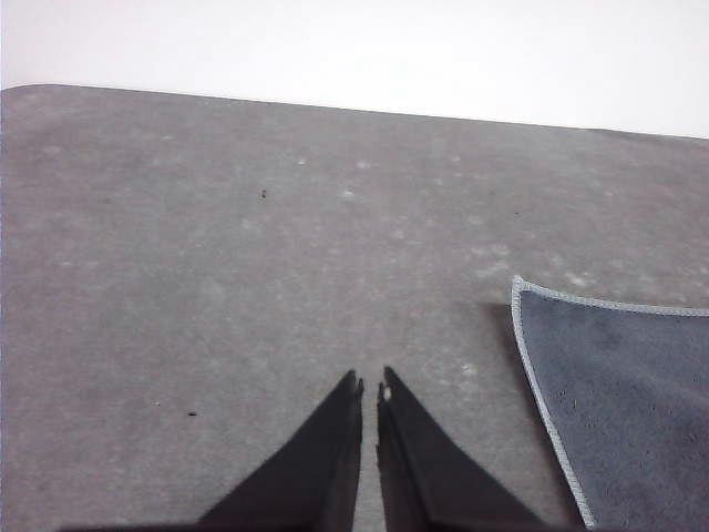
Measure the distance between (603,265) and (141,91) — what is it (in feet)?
2.00

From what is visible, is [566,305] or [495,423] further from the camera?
[566,305]

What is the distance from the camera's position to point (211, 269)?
354 mm

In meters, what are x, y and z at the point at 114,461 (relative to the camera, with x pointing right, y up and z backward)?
(-0.113, -0.087, -0.225)

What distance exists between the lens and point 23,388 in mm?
252

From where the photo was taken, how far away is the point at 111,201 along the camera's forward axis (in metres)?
0.42

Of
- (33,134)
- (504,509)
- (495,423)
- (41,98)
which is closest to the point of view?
(504,509)

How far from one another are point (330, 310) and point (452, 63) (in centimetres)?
48.9

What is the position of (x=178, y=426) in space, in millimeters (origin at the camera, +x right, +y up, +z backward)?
(-91, -77, -243)

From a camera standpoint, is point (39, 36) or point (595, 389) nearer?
point (595, 389)

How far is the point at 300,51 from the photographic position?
0.67m

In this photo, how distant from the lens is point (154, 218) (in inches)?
15.92

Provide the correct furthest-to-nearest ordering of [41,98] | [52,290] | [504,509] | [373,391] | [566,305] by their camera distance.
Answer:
[41,98] > [566,305] > [52,290] > [373,391] > [504,509]

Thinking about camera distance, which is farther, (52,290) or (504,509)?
(52,290)

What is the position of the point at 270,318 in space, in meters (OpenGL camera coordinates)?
(-0.062, -0.034, -0.318)

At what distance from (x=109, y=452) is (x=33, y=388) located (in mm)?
61

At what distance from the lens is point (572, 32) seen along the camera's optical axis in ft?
2.21

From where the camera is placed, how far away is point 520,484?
236 mm

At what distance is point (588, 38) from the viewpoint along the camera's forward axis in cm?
68.0

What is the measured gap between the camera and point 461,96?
0.71 metres

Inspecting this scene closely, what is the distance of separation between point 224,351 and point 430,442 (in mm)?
221

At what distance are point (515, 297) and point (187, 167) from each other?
33.1cm

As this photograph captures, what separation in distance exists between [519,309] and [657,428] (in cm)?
11.0
